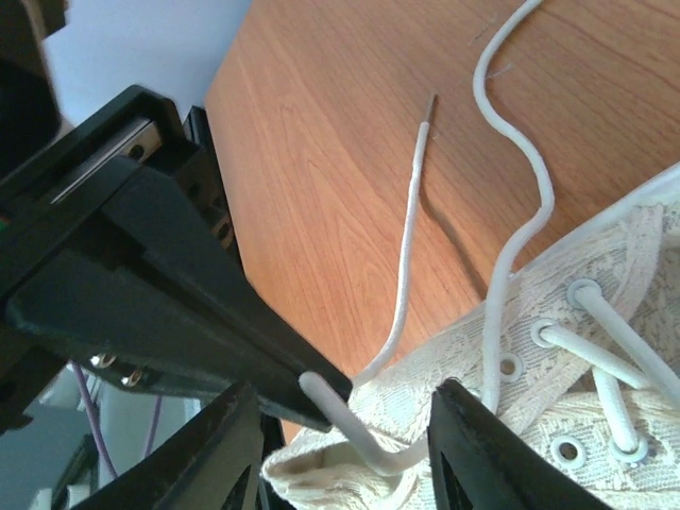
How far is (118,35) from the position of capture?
1.705ft

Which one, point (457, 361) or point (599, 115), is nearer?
point (457, 361)

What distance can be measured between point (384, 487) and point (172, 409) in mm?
378

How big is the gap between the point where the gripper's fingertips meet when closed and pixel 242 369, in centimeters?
2.6

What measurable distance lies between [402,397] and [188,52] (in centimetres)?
57.3

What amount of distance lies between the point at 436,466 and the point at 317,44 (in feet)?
1.16

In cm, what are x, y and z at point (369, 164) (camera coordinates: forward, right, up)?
(27.7, 1.9, 6.0)

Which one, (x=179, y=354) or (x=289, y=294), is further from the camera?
(x=289, y=294)

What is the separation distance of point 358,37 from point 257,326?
27.7cm

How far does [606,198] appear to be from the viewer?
164mm

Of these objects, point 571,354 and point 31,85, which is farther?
point 571,354

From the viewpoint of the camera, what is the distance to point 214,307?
104 millimetres

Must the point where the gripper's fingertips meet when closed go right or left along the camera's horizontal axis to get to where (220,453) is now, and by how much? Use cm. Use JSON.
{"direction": "left", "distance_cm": 2.1}

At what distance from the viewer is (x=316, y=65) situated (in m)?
0.35

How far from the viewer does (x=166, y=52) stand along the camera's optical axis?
0.55 m

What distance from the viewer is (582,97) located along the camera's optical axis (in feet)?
0.58

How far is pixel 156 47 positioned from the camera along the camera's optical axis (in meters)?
0.54

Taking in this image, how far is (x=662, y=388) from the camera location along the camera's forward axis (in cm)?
9.8

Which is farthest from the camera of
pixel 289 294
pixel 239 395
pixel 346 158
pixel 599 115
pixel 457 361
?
pixel 289 294

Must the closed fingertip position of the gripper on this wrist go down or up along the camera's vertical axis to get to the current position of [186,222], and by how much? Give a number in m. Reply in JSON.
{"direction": "up", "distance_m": 0.042}

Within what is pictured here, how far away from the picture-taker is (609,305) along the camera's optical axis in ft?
0.36

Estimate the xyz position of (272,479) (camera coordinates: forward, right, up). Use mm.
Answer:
(166, -27, -90)

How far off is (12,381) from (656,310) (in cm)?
18.7

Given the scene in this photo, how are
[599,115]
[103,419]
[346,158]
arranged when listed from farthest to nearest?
[103,419] > [346,158] > [599,115]

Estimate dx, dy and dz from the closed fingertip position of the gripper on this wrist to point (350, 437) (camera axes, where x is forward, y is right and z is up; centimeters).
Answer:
(0.4, 0.1, -1.0)

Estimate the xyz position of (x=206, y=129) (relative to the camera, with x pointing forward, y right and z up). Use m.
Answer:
(0.559, -0.181, 0.169)

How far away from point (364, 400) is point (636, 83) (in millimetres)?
164
